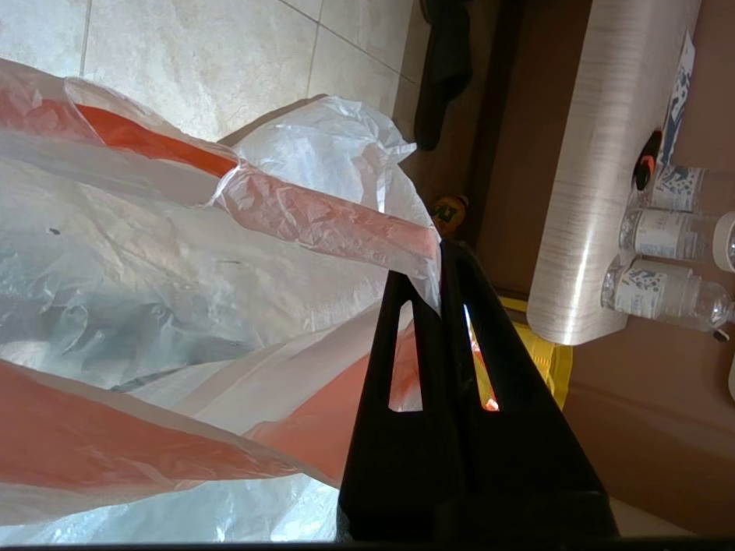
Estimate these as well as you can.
Compute the depth of the point at <549, 351> in camera coordinates.
Answer:
714 mm
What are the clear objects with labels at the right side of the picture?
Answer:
They are clear plastic bottles.
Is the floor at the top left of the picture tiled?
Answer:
Yes, the floor there is covered with light-coloured tiles.
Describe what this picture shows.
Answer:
A black gripper is at a translucent plastic bag with orange-red strips, above a tiled floor, with a light wood-grain surface and labelled plastic bottles on the right.
Find the difference in distance from the camera, the surface at <517, 206> versus the surface at <664, 287>.
Answer:
413 mm
